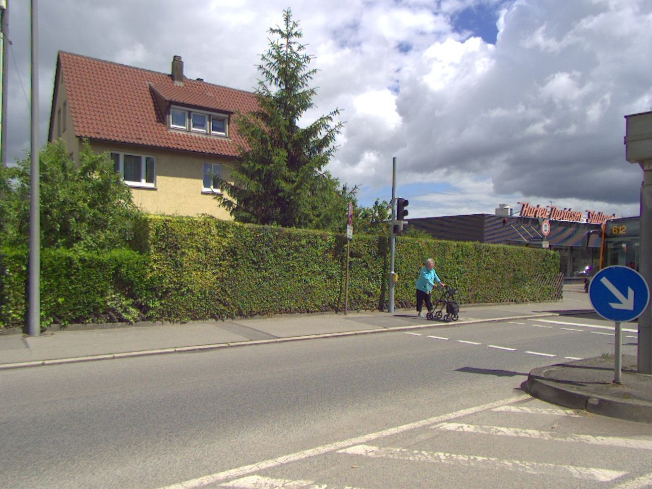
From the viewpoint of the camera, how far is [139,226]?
401 inches

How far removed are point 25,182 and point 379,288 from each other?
9315 mm

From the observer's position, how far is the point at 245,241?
37.3 feet

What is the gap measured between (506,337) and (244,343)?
5203mm

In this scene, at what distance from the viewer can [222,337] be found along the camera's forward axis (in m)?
8.95

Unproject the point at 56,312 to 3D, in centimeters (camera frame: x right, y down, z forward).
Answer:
(-509, 123, 896)

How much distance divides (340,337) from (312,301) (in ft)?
10.4

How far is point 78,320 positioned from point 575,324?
1112 centimetres

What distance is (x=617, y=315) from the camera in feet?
18.6

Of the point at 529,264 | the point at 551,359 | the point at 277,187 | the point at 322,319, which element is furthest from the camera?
the point at 529,264

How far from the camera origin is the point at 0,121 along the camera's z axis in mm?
9645

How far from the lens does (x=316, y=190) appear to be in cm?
1682

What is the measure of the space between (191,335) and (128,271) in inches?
83.3

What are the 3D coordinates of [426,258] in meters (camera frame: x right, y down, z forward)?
(2.60, 0.37, 13.19)

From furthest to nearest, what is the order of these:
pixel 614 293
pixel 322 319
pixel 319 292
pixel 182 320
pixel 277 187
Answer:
pixel 277 187
pixel 319 292
pixel 322 319
pixel 182 320
pixel 614 293

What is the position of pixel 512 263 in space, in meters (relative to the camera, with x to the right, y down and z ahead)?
(6.63, 0.66, 18.43)

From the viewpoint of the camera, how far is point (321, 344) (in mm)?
8654

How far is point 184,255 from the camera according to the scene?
34.2ft

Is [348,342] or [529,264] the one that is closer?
[348,342]

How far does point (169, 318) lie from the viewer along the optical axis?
10.4 metres

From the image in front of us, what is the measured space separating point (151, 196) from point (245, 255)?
13.4 metres

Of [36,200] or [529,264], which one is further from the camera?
[529,264]

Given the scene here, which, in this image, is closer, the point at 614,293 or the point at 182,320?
the point at 614,293
